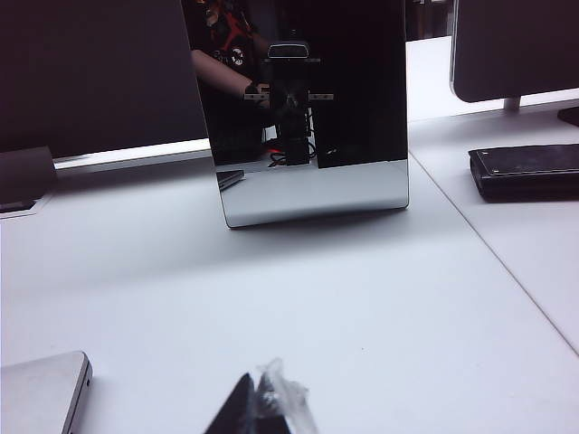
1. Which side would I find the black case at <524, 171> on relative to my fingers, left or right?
Easy: right.
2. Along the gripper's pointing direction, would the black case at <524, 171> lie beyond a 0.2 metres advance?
yes
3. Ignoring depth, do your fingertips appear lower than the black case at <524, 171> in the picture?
Yes.
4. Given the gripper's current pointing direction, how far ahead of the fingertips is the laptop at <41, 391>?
About 97 millimetres, forward only.
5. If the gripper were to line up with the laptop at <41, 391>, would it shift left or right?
Should be left.
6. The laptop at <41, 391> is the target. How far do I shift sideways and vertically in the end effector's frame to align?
The sideways and vertical offset from the gripper's axis to the laptop at <41, 391> is 152 millimetres left and 147 millimetres down.
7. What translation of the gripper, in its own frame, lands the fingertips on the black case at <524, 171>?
It's 238 millimetres right, 102 millimetres down and 329 millimetres forward.
